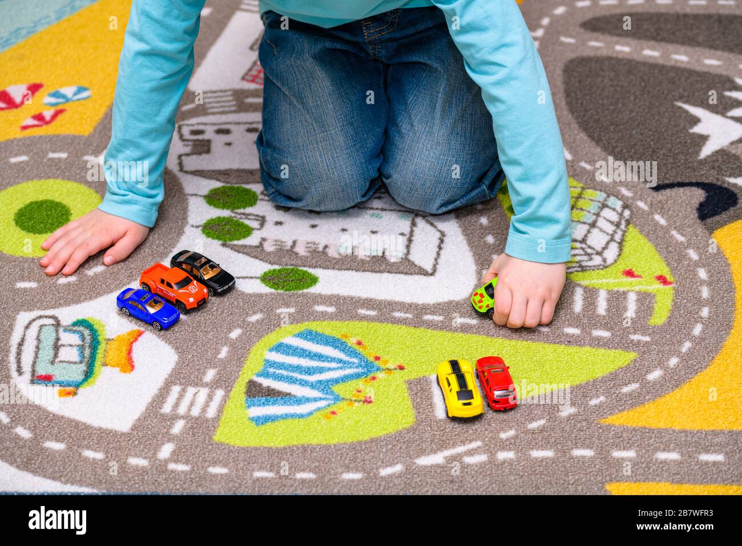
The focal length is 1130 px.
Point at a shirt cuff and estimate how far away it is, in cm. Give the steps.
Pixel: (539, 249)
Endpoints: (505, 245), (570, 252)
Span in the image = √((570 - 505)² + (252 - 245)²) = 65 px
Real span ≈ 6.9 cm
Depth = focal length · real span / span in the image = 1130 · 6.9 / 65 = 120.0 cm
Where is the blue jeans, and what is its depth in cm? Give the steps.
Pixel: (372, 114)
Endpoints: (266, 88), (495, 145)
Span in the image = √((495 - 266)² + (145 - 88)²) = 236 px
Real span ≈ 28.1 cm
Depth = focal length · real span / span in the image = 1130 · 28.1 / 236 = 134.5 cm
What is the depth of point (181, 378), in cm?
114.2
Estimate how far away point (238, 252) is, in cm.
129.1
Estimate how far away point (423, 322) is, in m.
1.203
